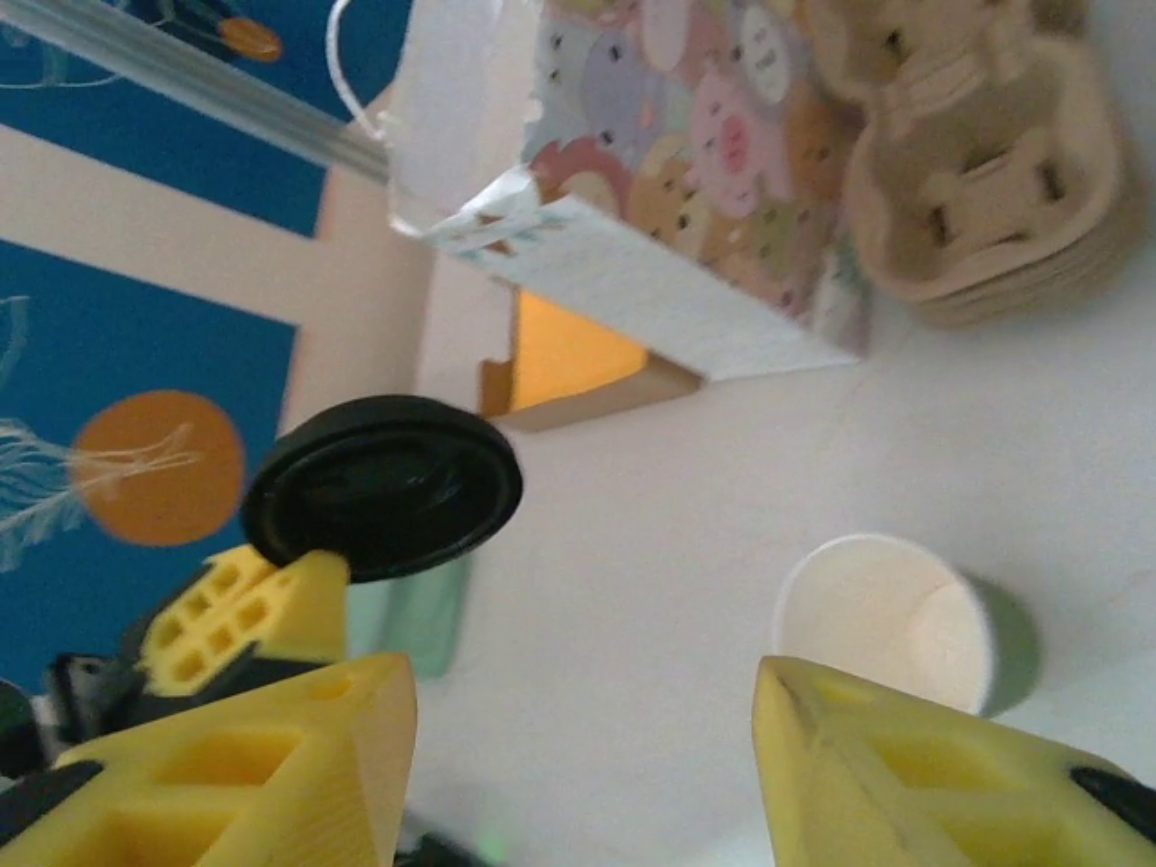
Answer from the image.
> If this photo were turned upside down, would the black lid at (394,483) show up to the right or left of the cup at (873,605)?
right
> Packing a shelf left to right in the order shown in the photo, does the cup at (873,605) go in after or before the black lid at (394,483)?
after
